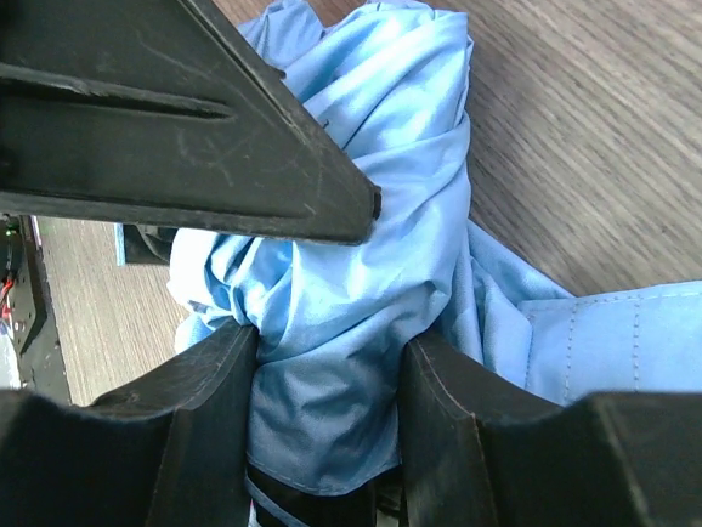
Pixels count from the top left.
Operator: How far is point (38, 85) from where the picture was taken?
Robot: ~8.0 centimeters.
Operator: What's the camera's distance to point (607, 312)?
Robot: ~11.6 centimeters.
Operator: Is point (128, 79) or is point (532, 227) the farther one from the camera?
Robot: Point (532, 227).
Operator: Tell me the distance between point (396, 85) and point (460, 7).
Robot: ~5.6 centimeters.
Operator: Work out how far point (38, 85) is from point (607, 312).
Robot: ~13.0 centimeters.
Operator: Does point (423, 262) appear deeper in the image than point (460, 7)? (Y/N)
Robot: N.
